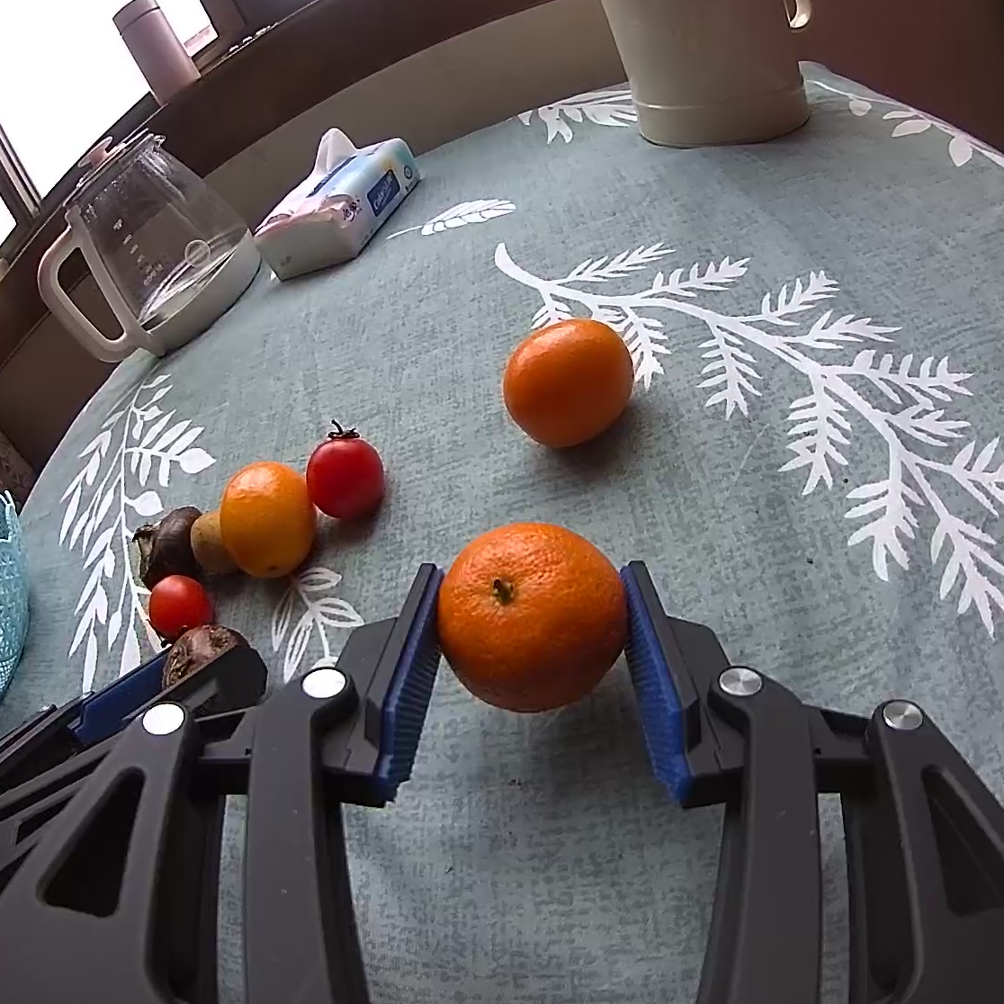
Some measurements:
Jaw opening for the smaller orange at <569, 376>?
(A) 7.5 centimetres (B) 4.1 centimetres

B

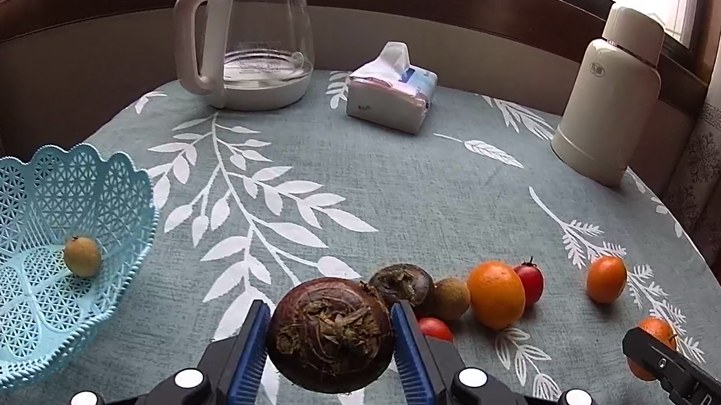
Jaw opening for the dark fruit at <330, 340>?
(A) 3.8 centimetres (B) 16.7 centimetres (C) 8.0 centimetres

A

